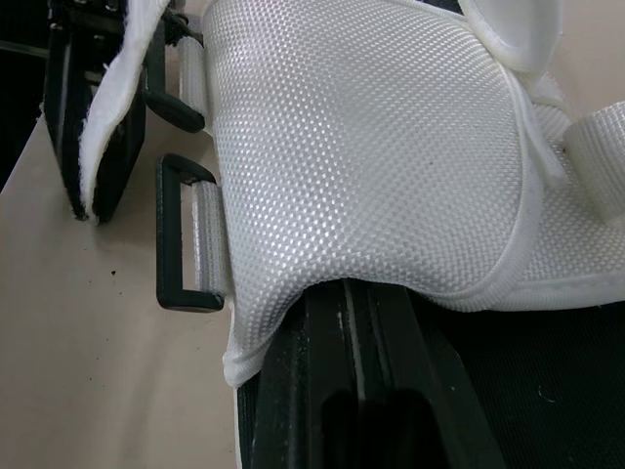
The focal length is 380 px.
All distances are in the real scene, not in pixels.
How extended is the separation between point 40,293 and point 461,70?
155 millimetres

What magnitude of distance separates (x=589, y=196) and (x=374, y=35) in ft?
0.218

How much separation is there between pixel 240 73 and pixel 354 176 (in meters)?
0.037

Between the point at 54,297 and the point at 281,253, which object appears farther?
the point at 54,297

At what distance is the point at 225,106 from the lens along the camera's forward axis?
3.34 inches

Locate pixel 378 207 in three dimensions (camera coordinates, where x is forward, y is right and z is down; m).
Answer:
(0.069, 0.012, -0.005)

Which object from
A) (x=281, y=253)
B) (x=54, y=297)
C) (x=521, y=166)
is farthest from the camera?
(x=54, y=297)

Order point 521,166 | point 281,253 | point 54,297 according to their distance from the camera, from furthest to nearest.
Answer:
point 54,297 > point 521,166 > point 281,253

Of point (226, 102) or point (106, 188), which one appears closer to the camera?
point (226, 102)

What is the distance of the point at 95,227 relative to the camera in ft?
0.493

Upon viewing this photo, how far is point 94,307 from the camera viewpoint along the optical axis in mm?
131

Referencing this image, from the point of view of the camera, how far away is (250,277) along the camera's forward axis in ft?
0.234

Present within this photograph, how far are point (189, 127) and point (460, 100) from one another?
0.211 ft

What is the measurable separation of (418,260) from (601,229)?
5.6 cm

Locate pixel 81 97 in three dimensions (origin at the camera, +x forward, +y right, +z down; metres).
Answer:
(0.143, -0.086, -0.051)

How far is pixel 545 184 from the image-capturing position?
0.093 m

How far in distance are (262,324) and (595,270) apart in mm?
76

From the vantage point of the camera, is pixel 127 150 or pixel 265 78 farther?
pixel 127 150

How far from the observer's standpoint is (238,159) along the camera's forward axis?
0.261 ft

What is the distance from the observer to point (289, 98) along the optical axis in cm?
8.2

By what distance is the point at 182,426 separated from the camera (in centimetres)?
10.5

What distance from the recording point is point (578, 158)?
0.313 ft

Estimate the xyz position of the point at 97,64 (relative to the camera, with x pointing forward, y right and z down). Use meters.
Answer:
(0.146, -0.082, -0.065)
